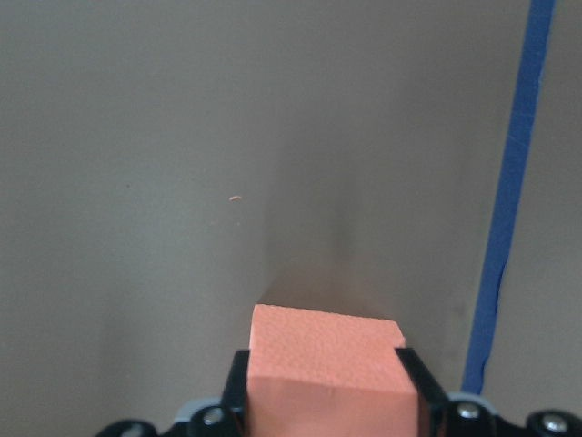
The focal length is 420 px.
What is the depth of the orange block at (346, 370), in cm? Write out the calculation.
Actual size ≈ 5.0 cm
Endpoints: (248, 370), (405, 370)
Apparent size = 405 − 248 = 157 px
Depth = focal length × actual size / apparent size = 420 × 5.0 / 157 = 13.4 cm
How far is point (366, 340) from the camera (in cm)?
15.4
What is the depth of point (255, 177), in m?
0.17
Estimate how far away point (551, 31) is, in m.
0.17
